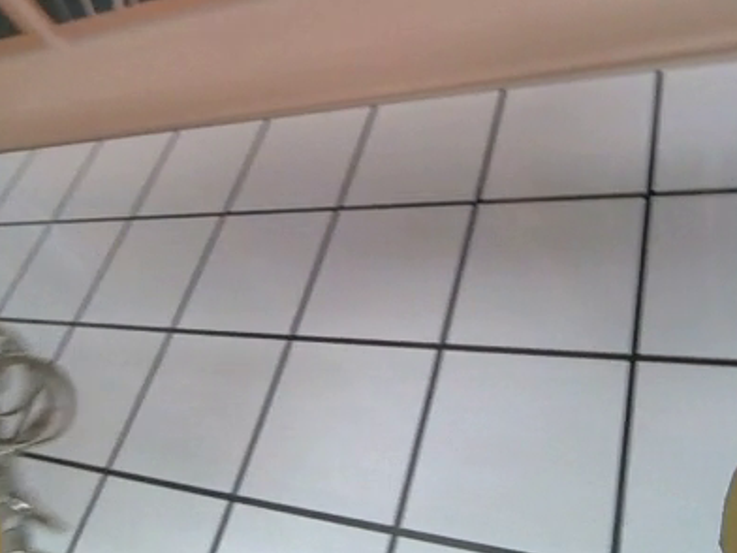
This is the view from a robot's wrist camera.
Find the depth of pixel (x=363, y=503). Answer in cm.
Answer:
About 37.8 cm from the camera.
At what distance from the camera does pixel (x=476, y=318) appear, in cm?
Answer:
Its depth is about 41.3 cm.
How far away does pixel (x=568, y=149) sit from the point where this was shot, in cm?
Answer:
I'd estimate 45.4 cm.
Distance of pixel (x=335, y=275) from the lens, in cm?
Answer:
47.4 cm.
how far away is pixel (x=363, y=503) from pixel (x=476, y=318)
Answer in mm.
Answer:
Roughly 115 mm.
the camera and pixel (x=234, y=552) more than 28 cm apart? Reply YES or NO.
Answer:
YES
